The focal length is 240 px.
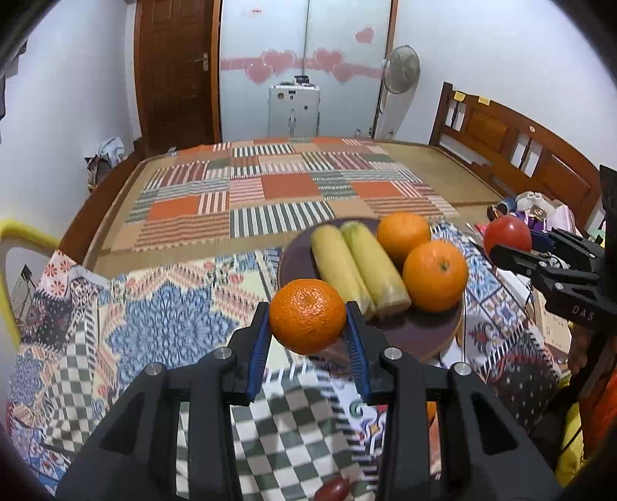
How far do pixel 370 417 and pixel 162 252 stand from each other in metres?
0.571

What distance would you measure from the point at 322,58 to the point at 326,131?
714mm

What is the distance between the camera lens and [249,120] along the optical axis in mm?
1766

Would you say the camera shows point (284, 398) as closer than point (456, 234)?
Yes

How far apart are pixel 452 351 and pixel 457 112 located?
164.9 cm

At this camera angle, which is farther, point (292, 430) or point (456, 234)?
point (456, 234)

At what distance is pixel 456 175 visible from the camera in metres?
1.085

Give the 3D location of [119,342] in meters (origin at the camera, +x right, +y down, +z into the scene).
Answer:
(-0.189, 0.093, 0.164)

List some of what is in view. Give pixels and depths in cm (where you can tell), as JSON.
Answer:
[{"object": "dark red fruit", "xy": [332, 490]}, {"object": "dark brown plate", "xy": [432, 339], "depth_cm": 18.0}]

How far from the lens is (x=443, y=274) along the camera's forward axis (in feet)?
0.593

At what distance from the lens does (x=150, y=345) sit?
176mm

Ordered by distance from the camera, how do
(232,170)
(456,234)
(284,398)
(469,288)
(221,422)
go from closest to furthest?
(221,422) → (284,398) → (469,288) → (456,234) → (232,170)

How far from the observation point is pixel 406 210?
2.402ft

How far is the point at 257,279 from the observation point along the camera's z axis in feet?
0.819

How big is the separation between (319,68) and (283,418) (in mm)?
2199

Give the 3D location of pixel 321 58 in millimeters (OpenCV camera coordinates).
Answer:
(100, -1606, 1525)

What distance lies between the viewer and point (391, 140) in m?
1.384

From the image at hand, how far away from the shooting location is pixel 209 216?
0.633 metres
